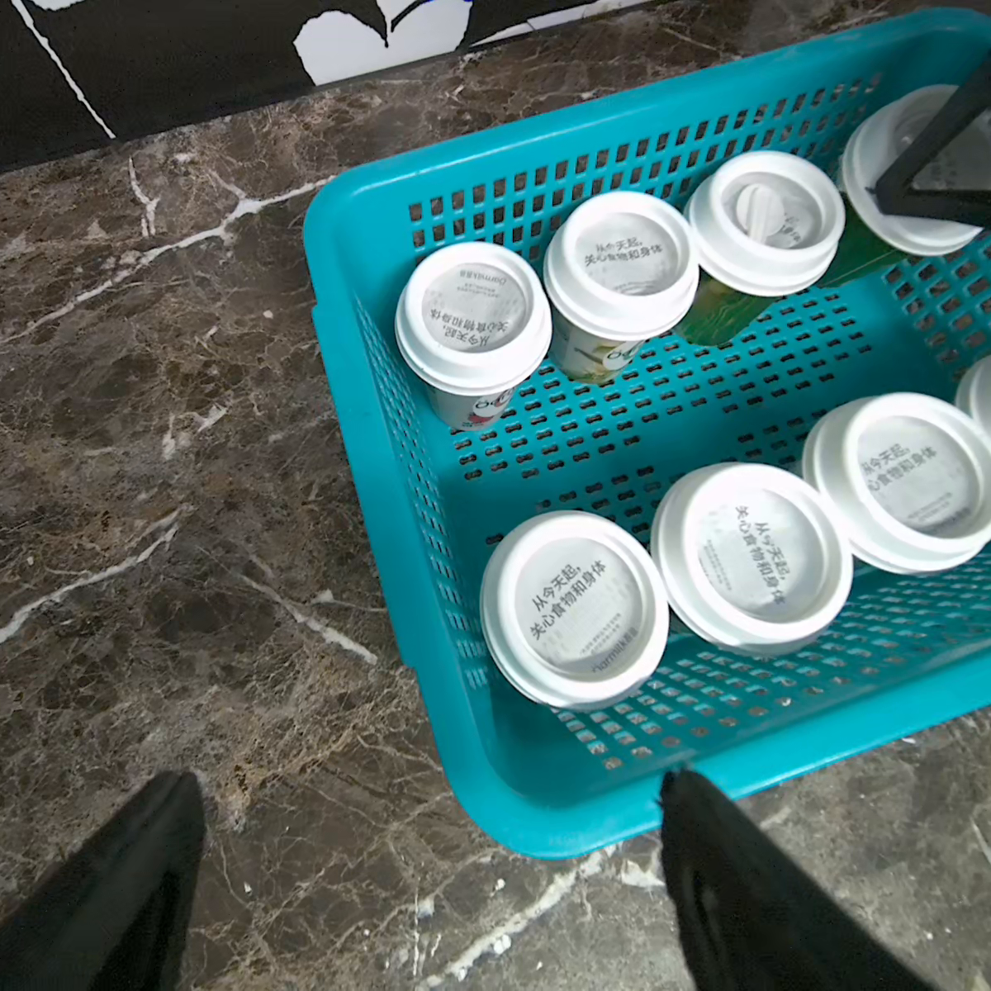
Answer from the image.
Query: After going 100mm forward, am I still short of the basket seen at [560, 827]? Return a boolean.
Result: False
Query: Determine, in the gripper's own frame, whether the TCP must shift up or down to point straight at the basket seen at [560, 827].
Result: down
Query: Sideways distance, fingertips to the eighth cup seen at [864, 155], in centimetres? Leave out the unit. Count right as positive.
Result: +20.4
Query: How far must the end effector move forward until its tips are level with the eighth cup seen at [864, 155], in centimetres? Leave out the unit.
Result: 23.4
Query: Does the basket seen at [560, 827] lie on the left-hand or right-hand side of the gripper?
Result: right
